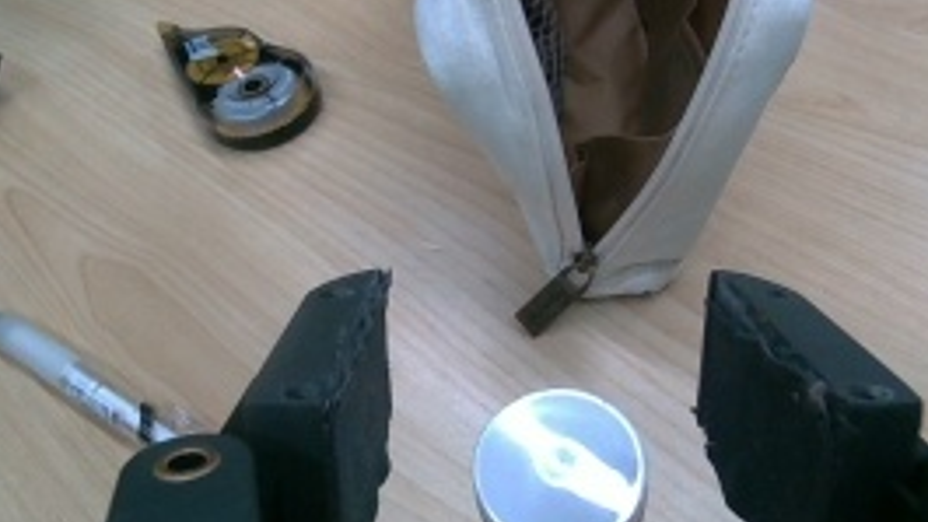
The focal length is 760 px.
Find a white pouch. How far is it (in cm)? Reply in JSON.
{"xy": [614, 1], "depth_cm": 32.2}
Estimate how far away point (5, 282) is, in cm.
27.5
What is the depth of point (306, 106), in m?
0.305
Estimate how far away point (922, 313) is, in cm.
22.4
